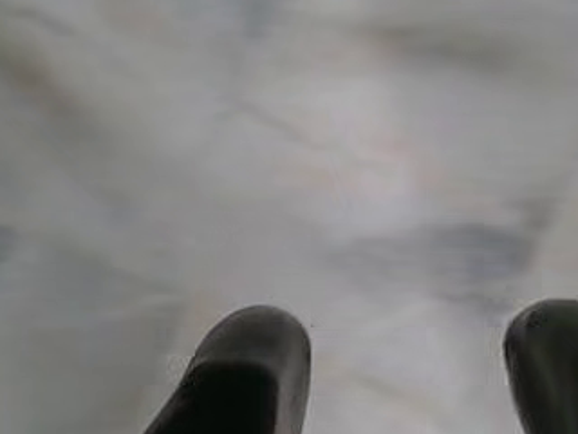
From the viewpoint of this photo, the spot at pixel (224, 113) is 0.714 metres away.
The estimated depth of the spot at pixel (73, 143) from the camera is 0.770 metres.
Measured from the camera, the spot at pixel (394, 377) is 0.620 metres away.
